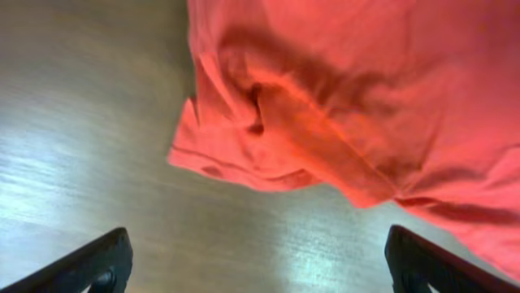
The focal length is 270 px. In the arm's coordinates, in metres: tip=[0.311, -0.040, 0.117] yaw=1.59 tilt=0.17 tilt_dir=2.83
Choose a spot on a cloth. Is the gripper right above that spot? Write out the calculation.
Cloth: pixel (358, 98)
Where the gripper would land: (251, 147)
Error right in the image: about 0.086 m
Error up in the image: about 0.036 m
Image right, in the arm's axes = (cos(yaw), sin(yaw)) = (cos(1.59), sin(1.59)) = (-0.019, 1.000)
Image up, in the arm's axes = (-sin(yaw), cos(yaw)) = (-1.000, -0.019)
Move = error right * image right + error up * image up = 0.086 * (-0.019, 1.000) + 0.036 * (-1.000, -0.019) = (-0.038, 0.085) m
Target = tip + move = (0.311, -0.040) + (-0.038, 0.085) = (0.273, 0.045) m
Distance to move = sqrt((-0.038)^2 + 0.085^2) = 0.093 m
Lined up (within 0.02 m)? 0.093 >= 0.02, so no
